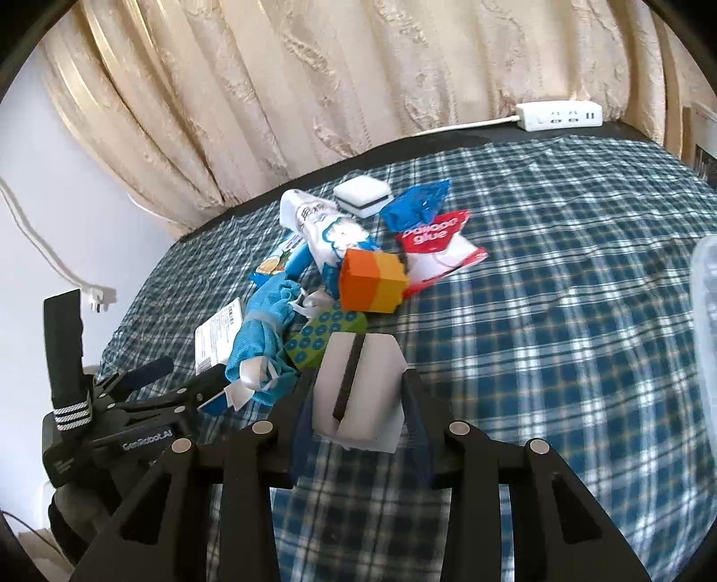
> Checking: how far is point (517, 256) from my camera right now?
186 mm
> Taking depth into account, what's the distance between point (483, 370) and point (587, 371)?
67 mm
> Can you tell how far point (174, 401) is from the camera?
131 mm
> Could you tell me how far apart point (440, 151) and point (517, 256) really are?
261 mm
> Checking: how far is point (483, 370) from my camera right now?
146 mm
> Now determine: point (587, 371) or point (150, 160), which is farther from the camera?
Point (150, 160)
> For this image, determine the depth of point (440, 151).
360 mm
